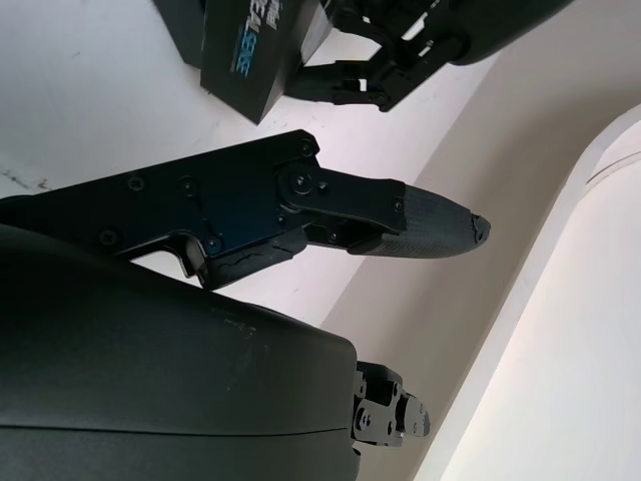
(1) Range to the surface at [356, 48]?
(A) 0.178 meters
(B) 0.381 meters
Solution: (B)
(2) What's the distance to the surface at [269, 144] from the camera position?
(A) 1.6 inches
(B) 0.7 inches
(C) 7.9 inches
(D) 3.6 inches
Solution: (D)
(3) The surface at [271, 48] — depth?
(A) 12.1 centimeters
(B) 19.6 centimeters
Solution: (B)
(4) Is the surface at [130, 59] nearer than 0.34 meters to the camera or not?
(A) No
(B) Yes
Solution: (B)
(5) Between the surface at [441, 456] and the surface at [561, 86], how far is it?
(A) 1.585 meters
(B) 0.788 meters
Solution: (B)
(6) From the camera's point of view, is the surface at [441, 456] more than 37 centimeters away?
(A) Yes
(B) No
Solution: (A)
